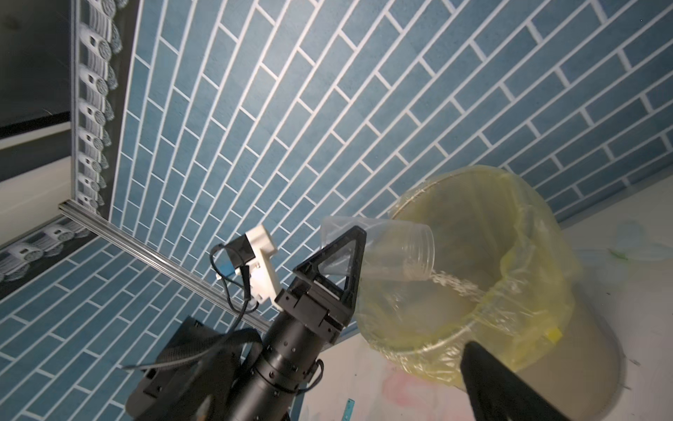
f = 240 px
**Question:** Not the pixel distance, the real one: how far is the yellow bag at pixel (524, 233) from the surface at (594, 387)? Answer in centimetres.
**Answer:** 26.4 centimeters.

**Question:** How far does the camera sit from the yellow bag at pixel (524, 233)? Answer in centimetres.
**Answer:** 20.4 centimeters.

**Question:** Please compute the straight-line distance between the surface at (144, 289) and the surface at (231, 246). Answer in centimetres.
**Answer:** 73.0 centimeters.

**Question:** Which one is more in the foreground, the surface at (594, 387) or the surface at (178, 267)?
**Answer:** The surface at (594, 387).

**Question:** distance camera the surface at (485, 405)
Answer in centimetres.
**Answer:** 8.0 centimeters.

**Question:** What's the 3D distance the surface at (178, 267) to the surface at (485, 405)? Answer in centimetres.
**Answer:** 95.2 centimeters.

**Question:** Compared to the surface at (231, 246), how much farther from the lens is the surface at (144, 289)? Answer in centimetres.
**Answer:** 49.9 centimeters.

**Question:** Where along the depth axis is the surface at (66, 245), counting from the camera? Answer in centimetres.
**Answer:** 68.0 centimeters.

